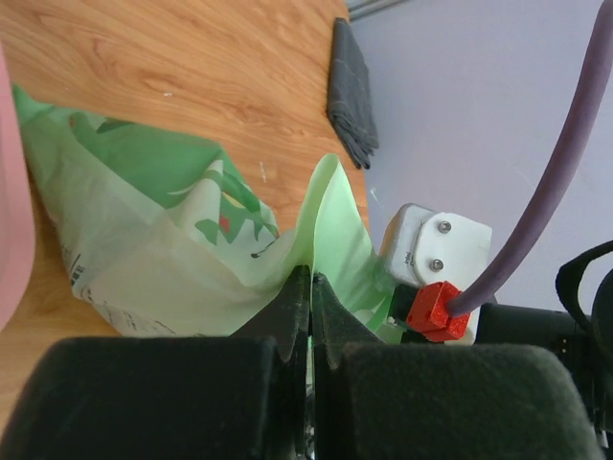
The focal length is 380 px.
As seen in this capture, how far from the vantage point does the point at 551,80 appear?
0.696m

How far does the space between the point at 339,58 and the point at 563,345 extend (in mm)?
651

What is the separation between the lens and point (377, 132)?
85.4cm

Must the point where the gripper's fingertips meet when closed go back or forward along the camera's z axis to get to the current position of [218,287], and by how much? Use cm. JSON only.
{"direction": "forward", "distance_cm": 2.2}

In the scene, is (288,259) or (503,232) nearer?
(288,259)

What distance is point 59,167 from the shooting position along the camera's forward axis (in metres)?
0.237

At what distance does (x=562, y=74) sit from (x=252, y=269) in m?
0.783

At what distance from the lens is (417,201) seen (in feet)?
2.670

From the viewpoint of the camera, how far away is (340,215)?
13.5cm

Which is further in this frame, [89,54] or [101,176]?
[89,54]

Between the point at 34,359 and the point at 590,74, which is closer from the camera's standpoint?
the point at 590,74

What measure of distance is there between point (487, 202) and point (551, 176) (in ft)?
2.312

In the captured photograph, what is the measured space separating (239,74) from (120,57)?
169 mm

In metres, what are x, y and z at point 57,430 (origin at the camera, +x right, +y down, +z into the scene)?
(-0.020, 0.016, 0.030)

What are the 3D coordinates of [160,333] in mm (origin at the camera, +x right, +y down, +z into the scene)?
(-89, 59, 218)

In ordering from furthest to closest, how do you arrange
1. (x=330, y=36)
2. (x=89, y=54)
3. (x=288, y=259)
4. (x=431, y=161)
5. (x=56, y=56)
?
(x=431, y=161) > (x=330, y=36) > (x=89, y=54) > (x=56, y=56) > (x=288, y=259)

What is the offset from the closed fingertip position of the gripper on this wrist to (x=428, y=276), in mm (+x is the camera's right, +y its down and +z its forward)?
(50, 0, 9)

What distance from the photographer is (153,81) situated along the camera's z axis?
1.118 feet

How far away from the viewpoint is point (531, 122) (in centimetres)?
71.4

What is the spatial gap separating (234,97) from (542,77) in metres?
0.606

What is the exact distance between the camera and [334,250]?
143 millimetres

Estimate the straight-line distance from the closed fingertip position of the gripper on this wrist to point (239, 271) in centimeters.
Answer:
3.6

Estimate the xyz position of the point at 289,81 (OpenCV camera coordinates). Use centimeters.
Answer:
(-3.4, -22.9, 56.3)

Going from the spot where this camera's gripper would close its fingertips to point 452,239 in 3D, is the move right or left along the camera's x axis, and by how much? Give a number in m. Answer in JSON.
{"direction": "right", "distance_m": 0.064}

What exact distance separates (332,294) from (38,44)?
0.285m

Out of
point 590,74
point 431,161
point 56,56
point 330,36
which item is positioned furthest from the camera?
point 431,161

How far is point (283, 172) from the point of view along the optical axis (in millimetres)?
526
